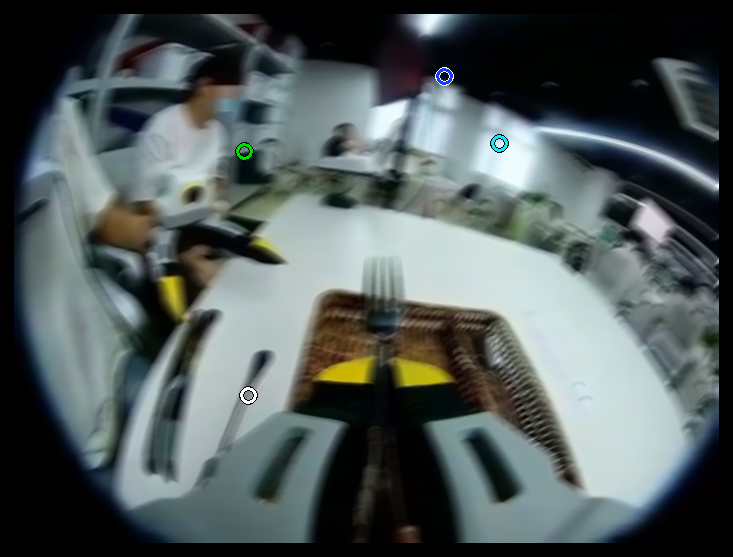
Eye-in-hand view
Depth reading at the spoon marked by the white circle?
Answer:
7.0 inches.
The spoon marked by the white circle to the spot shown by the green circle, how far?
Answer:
99.6 inches.
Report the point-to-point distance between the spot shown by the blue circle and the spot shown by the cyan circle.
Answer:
60.9 inches.
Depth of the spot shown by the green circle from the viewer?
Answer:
76.7 inches.
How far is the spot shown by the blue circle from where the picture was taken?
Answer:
115.6 inches.
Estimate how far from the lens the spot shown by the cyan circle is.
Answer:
132.9 inches.
